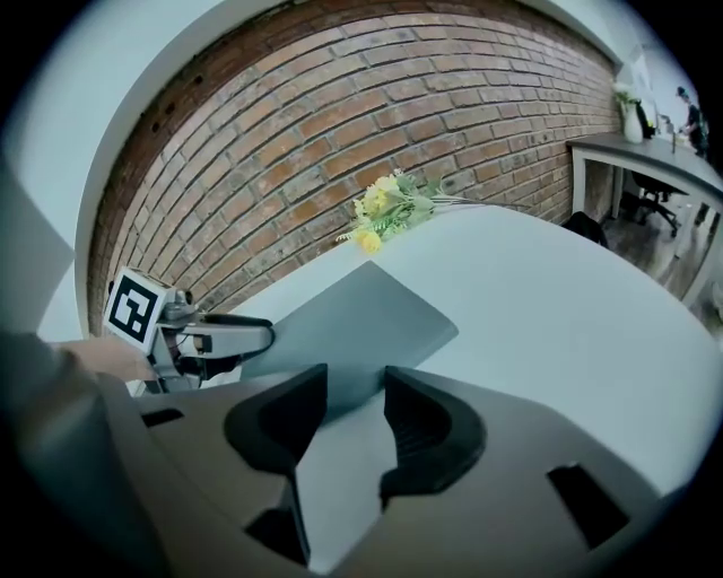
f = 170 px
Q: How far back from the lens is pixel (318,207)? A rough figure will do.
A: 430 millimeters or so.
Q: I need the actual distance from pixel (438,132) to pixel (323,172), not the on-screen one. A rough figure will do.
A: Roughly 337 millimeters.
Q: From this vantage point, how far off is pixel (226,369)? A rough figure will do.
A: Depth: 177 millimeters.
